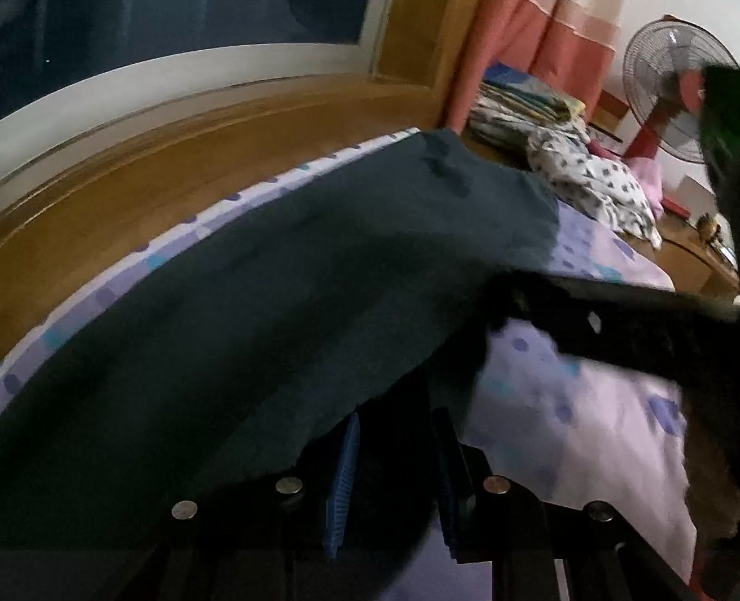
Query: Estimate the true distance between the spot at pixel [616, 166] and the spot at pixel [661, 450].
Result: ~0.399m
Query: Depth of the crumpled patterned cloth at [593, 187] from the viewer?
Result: ~0.372m
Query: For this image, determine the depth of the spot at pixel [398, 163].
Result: ~0.318m
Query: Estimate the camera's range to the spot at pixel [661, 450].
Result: ~0.145m
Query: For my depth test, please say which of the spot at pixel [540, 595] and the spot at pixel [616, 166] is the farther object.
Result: the spot at pixel [616, 166]
